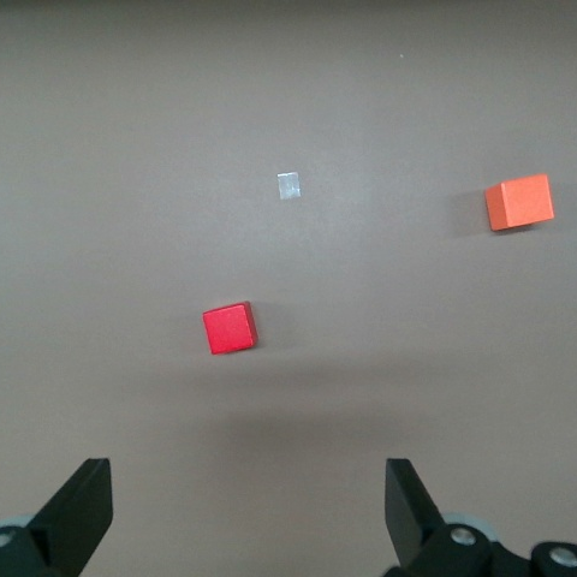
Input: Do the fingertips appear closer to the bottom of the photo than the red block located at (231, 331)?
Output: yes
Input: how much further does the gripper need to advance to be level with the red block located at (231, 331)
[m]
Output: 0.351 m
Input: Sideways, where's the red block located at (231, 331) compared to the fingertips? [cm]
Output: 4.3 cm left
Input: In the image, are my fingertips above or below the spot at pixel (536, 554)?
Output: above
